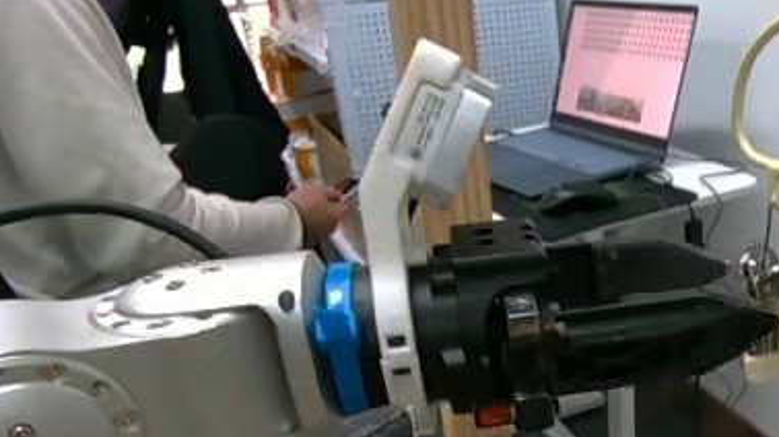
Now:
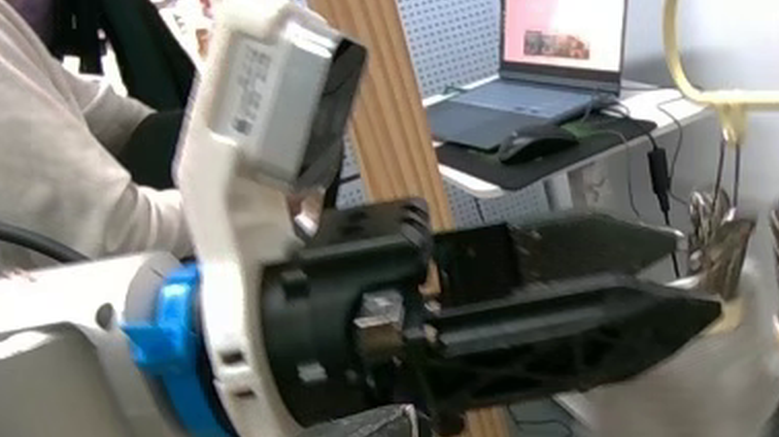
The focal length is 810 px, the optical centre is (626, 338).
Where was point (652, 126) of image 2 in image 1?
[692, 197]
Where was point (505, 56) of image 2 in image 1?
[558, 107]
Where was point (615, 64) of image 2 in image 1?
[664, 131]
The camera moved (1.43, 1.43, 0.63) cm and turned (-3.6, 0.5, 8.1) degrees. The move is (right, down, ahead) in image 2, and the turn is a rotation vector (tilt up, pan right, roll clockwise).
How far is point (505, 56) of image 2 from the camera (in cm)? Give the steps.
Same point in image 1: (558, 107)
Lens distortion: small
Corrected for the turn = (558, 107) rotated by (3.6, -0.5, -8.1) degrees = (513, 64)
Parallax in x = 513 - 505 = 8 px, too small to triangulate
Estimated depth ≈ 147.7 cm
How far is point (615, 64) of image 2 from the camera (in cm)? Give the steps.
Same point in image 1: (664, 131)
Lens distortion: small
Corrected for the turn = (664, 131) rotated by (3.6, -0.5, -8.1) degrees = (624, 73)
Parallax in x = 624 - 615 = 9 px, too small to triangulate
Estimated depth ≈ 125.0 cm
